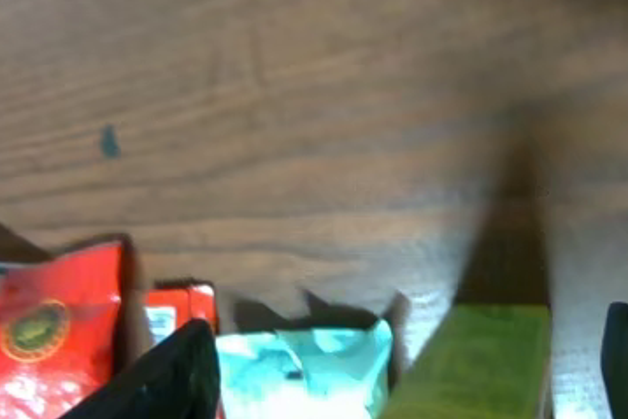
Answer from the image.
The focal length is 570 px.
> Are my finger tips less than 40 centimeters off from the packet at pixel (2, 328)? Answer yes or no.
yes
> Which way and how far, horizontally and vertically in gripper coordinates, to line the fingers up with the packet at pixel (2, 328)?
17.5 centimeters to the left, then 10.3 centimeters down
